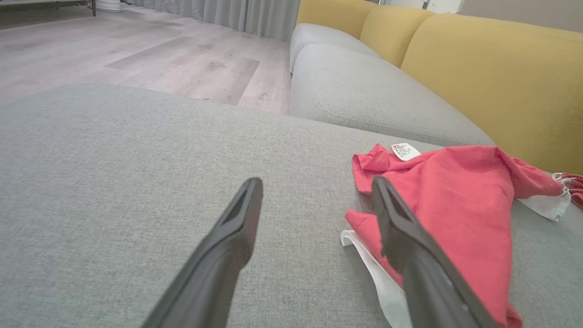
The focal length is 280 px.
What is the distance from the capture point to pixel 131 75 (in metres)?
1.473

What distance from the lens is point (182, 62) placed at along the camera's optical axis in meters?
1.832

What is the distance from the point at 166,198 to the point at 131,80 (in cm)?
142.4

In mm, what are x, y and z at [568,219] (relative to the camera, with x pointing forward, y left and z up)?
(343, -390, -78)

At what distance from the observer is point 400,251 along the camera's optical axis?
3.08 inches

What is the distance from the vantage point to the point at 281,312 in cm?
18.2

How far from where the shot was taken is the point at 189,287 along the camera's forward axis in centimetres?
6.4

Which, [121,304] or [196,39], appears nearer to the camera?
[121,304]

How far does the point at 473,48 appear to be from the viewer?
971 mm

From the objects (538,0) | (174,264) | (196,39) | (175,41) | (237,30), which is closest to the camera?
(174,264)

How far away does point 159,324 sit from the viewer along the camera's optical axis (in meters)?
0.057

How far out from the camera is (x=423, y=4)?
208.3cm

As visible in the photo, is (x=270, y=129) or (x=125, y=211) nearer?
(x=125, y=211)

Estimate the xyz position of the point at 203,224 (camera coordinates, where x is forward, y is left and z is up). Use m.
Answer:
(0.227, 0.070, -0.049)

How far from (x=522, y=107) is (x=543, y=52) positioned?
0.525ft

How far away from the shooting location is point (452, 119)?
746mm

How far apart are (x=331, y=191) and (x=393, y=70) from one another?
3.655 ft

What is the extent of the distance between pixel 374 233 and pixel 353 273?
0.129ft

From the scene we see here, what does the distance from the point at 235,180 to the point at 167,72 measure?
5.145 feet

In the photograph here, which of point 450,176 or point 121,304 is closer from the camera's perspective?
point 121,304

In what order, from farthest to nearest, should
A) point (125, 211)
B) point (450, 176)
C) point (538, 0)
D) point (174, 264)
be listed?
point (538, 0), point (450, 176), point (125, 211), point (174, 264)

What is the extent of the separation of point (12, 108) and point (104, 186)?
21.8cm

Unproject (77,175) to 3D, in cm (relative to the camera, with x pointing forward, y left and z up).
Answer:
(24.9, 18.4, -1.0)
